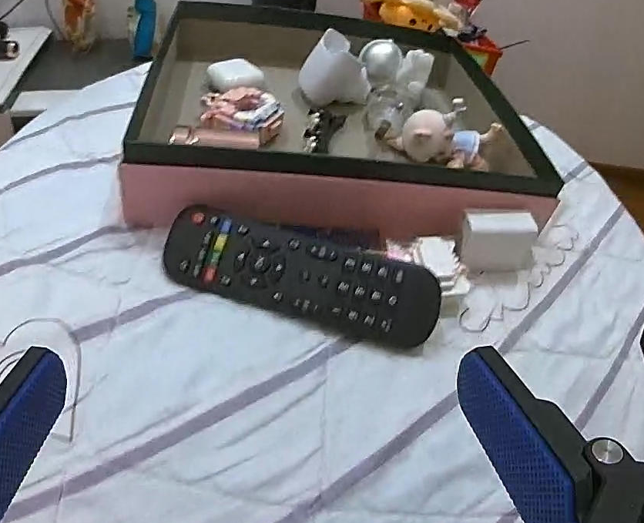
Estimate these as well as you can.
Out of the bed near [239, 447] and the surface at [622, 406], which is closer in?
the bed near [239, 447]
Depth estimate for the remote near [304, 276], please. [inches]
9.6 inches
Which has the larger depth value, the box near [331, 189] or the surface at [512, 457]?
the box near [331, 189]
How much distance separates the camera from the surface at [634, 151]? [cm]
180.4 centimeters
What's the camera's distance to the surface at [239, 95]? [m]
0.327 meters
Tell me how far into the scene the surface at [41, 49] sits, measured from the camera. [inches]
37.7 inches
